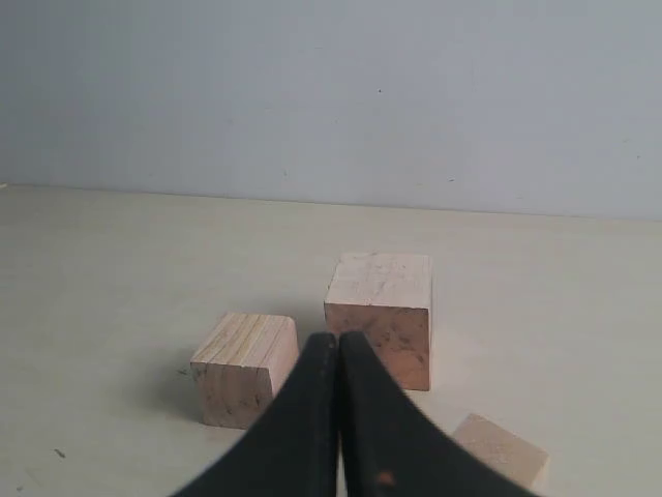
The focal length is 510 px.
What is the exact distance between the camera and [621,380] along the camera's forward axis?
39.1cm

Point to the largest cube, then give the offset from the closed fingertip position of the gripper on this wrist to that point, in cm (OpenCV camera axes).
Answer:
(380,316), offset (3.6, 3.1, 25.6)

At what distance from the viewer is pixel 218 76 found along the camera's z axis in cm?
72.8

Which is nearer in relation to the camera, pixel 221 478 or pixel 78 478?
pixel 221 478

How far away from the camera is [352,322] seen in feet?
1.266

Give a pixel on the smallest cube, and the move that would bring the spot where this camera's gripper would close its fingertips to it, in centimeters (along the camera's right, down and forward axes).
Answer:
[500, 449], offset (9.4, 9.0, 16.8)

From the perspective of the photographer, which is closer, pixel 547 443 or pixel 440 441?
pixel 440 441

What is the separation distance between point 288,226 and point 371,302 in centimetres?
34.0

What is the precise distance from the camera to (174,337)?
0.496 m

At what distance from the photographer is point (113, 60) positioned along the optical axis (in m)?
0.777

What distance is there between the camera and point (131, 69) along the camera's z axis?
773mm

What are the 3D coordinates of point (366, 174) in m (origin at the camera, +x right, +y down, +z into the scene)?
(0.053, -0.075, 0.717)

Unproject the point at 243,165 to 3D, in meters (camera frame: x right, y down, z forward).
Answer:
(-0.131, -0.096, 0.781)

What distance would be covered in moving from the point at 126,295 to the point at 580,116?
1.823 feet

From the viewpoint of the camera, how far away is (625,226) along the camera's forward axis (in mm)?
609

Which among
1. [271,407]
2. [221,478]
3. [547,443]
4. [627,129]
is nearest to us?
[221,478]

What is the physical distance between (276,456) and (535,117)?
0.616 meters

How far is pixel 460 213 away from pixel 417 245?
0.107 meters

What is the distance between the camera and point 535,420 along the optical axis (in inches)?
14.37
